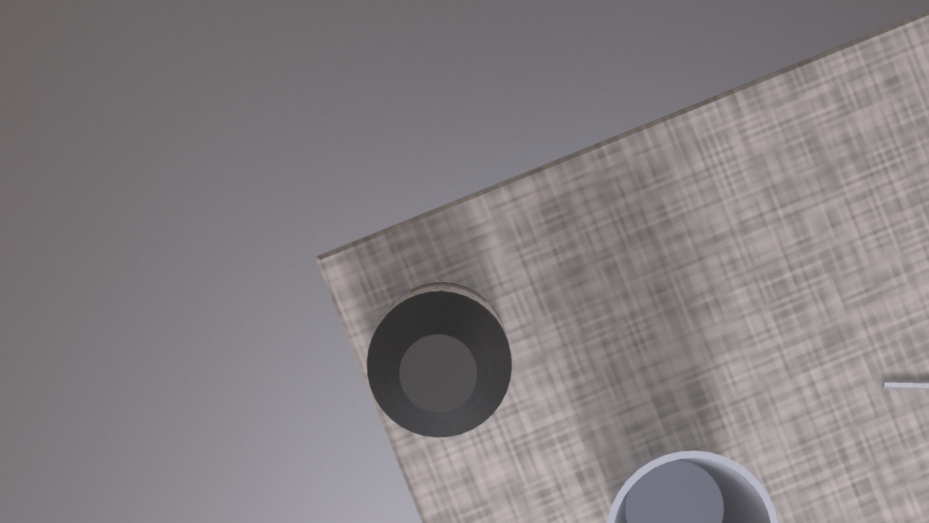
Operator: Compute the norm of the vector from the point at (703, 458) to the bottle at (440, 360).
Robot: Close to 0.13 meters.
Operator: Compute the norm of the vector from the point at (396, 402) to the point at (726, 356).
Robot: Close to 0.20 meters.
Operator: Compute the norm of the vector from the point at (542, 41) to the point at (673, 200).
Robot: Close to 0.71 meters.
Operator: Compute the norm of the vector from the point at (686, 521) to the point at (429, 303).
Robot: Close to 0.20 meters.
Operator: Assess if the point at (542, 41) is at a larger distance from the camera than the point at (686, 521). Write 1 for yes and 0 for no.
Robot: 1
